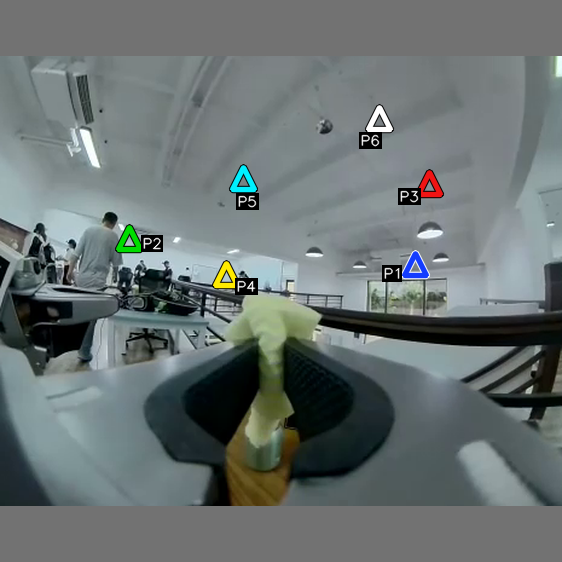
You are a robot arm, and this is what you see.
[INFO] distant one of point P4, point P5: Point P4.
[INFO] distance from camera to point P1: 5.65 m.
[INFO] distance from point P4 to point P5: 3.25 m.
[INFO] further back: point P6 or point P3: Point P3.
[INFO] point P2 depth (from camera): 4.62 m.
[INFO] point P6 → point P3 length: 2.23 m.
